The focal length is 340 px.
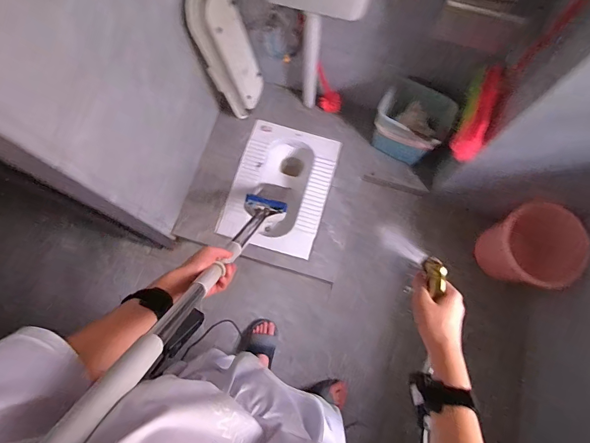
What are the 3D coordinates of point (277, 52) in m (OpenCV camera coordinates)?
(-0.069, -0.665, 1.341)

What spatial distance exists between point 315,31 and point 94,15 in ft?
2.278

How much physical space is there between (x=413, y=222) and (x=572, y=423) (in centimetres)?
87.0

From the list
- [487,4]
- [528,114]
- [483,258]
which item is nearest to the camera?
[487,4]

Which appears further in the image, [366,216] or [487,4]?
[366,216]

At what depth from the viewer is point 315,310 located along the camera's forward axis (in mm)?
1435

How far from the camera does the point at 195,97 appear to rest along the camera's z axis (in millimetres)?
1286

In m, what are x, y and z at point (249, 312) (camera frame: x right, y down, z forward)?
(-0.189, 0.378, 1.421)

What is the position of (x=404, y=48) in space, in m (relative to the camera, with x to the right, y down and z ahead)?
(0.390, -0.614, 1.209)

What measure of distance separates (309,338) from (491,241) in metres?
0.849

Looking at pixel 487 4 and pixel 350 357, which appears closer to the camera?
pixel 487 4

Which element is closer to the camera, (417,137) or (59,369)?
(59,369)

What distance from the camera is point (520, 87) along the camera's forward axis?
35.20 inches

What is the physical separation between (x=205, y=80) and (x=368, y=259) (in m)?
0.972

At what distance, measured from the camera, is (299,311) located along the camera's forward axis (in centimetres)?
143.3

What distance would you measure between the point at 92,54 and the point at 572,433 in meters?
1.796

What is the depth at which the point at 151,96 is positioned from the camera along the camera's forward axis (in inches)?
40.76

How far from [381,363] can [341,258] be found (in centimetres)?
43.4

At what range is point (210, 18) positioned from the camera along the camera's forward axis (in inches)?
42.36

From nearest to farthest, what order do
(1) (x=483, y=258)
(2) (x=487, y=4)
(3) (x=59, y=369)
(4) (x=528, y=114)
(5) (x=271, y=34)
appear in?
(3) (x=59, y=369) → (2) (x=487, y=4) → (4) (x=528, y=114) → (5) (x=271, y=34) → (1) (x=483, y=258)

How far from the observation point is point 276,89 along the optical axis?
1484 millimetres

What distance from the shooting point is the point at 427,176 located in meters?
1.417

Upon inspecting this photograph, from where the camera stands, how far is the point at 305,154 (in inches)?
64.56
